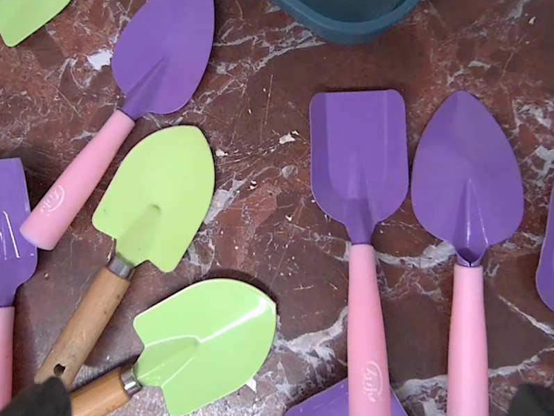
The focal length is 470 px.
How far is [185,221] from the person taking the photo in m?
0.348

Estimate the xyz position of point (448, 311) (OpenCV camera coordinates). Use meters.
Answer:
(0.119, 0.065, 0.336)

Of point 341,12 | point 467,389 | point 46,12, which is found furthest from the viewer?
point 46,12

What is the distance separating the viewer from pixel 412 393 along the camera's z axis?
339 millimetres

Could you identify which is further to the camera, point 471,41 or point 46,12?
point 46,12

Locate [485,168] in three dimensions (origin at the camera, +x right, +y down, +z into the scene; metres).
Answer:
(0.139, -0.026, 0.310)

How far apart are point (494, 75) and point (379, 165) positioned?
0.343 ft

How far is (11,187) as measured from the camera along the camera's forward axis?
0.345 metres

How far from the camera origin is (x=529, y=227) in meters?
0.328

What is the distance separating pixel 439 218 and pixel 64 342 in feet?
0.861

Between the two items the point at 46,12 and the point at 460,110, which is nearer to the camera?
the point at 460,110

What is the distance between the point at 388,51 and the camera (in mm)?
335

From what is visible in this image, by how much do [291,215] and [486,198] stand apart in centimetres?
13.3

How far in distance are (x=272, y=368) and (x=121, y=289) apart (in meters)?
0.118

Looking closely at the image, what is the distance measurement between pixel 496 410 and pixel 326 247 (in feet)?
0.493

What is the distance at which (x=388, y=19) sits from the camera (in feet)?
0.886

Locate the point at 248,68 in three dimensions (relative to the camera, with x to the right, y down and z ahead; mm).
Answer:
(-21, -100, 346)

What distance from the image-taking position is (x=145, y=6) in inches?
13.32

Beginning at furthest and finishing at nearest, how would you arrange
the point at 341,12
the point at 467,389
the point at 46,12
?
1. the point at 46,12
2. the point at 341,12
3. the point at 467,389

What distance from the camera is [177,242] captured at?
34.7 cm

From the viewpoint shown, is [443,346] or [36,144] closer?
[443,346]

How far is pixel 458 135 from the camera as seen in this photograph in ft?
1.047

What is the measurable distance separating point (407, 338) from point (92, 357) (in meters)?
0.227
